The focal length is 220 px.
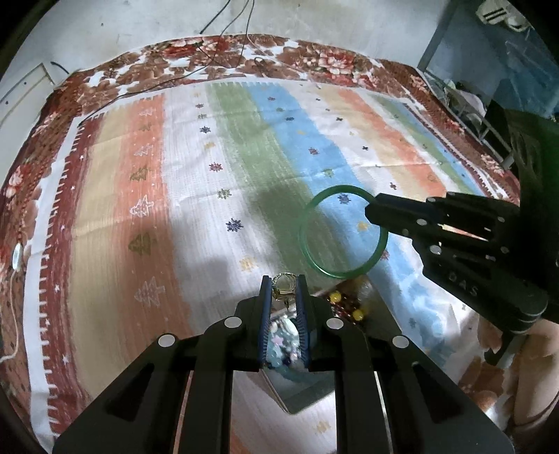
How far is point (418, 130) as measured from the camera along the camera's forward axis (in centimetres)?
64.0

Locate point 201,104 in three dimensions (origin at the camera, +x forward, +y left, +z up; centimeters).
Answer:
(42.7, 19.6, 30.5)

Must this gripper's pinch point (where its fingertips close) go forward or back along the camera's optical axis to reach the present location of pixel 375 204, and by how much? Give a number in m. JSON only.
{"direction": "forward", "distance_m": 0.022}

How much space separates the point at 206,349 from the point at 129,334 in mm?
208

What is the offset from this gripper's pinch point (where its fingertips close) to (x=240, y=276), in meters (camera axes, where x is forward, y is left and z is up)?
(0.124, 0.052, -0.021)

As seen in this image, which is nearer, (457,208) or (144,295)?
(457,208)

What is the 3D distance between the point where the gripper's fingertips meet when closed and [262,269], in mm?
139

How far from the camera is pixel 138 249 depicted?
23.8cm

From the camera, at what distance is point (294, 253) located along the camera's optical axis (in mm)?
288

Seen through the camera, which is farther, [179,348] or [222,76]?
[222,76]

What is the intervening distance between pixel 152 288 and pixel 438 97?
4.945 ft

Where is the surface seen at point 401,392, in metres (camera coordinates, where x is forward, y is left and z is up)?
(0.042, -0.035, -0.047)

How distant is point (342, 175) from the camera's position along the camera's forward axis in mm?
386

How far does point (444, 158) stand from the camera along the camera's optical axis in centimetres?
57.6

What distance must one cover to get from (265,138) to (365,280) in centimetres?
32.4

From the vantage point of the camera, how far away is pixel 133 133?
343 millimetres

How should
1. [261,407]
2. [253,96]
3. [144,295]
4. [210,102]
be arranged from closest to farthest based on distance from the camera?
[261,407], [144,295], [210,102], [253,96]

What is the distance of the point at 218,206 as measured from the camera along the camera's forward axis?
0.300 m

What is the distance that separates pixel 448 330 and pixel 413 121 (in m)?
0.791

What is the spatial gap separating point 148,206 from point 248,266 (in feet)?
0.583

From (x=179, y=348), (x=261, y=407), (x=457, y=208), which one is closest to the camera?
(x=179, y=348)

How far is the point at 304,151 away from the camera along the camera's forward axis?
400mm

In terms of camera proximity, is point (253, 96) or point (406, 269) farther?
point (253, 96)

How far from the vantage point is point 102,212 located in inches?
9.85

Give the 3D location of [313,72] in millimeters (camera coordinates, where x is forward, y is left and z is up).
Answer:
(685, -124, 639)

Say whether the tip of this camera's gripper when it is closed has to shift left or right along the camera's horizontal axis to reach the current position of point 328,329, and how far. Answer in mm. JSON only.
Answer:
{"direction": "right", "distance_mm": 17}

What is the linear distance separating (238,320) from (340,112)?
0.606 metres
